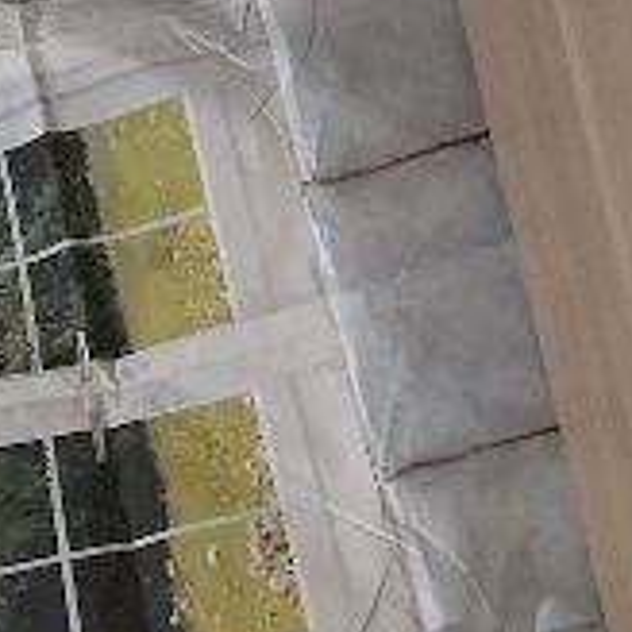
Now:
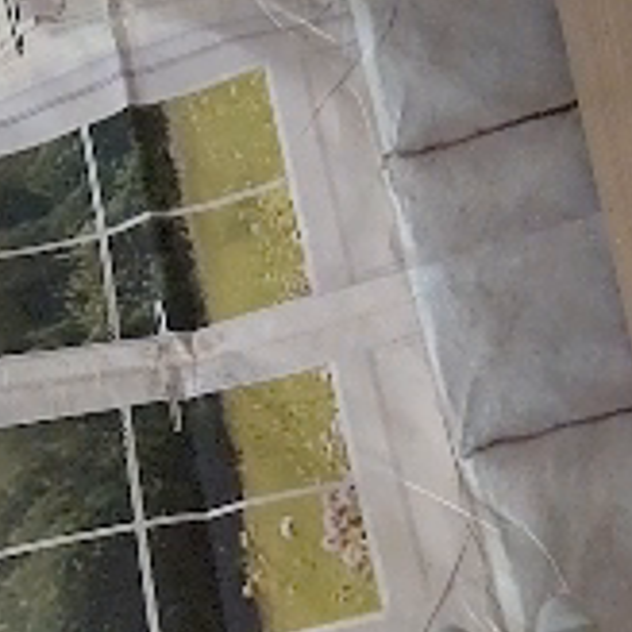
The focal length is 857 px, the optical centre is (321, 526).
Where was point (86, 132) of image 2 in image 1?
[2, 159]
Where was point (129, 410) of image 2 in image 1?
[51, 441]
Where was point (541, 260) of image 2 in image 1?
[457, 285]
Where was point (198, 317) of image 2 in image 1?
[121, 346]
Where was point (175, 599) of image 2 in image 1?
[101, 631]
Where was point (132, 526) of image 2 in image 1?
[57, 558]
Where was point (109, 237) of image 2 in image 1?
[29, 265]
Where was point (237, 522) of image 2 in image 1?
[162, 551]
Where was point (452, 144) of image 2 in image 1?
[370, 171]
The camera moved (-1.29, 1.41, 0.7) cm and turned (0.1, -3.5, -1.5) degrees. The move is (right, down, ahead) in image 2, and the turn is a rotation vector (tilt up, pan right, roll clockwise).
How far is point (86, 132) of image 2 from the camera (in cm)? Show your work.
In image 1: (2, 159)
Lens distortion: small, but non-square pixels can throw off triangulation
Depth ≈ 57.0 cm
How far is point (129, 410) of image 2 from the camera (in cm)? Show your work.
In image 1: (51, 441)
Lens distortion: small, but non-square pixels can throw off triangulation
Depth ≈ 51.4 cm
